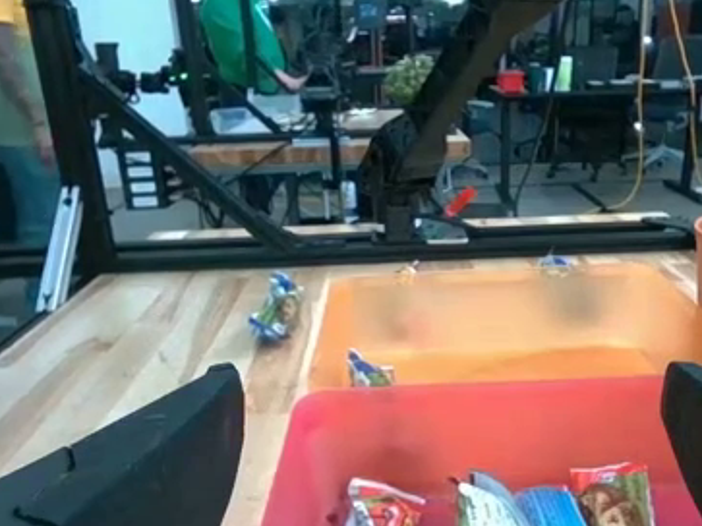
- How far does the table at (155, 362) sit from the surface at (178, 397)? Reply in plain English.
- approx 47.1 cm
- Give the depth of the table at (155, 362) relative to the camera. Reply in plain English.
- The camera is 53.8 cm from the table at (155, 362).
- Tell me which of the surface at (586, 505) and the surface at (441, 341) is more distant from the lens. Reply in plain English.
- The surface at (441, 341).
- Compute the depth of the surface at (62, 240) in camera coordinates. Reply in plain English.
- I'd say 71.8 cm.
